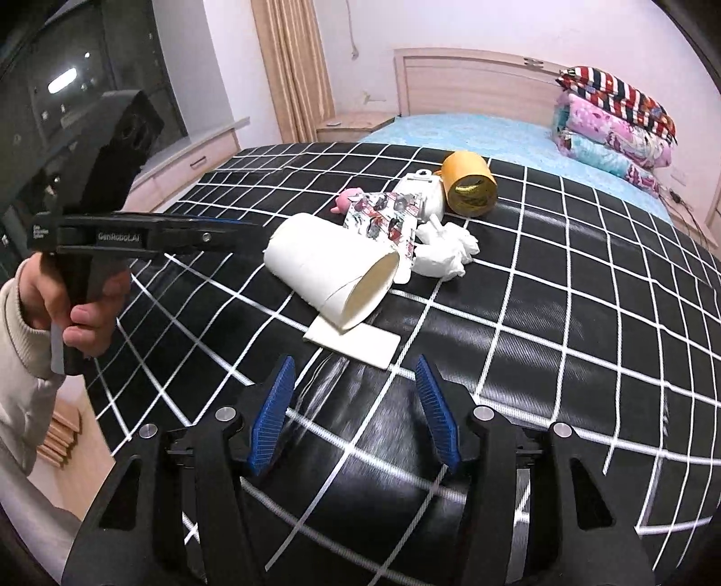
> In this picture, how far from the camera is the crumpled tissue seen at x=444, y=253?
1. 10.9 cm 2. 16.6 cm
2.
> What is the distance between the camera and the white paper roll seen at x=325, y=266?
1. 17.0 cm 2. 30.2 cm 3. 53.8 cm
1.
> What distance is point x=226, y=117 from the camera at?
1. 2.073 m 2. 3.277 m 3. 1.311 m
3.
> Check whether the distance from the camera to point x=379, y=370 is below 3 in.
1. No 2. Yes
1.
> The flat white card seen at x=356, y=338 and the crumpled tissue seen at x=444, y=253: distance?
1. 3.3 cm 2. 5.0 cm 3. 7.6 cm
3.
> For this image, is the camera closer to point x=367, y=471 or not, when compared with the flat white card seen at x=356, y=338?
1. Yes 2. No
1.
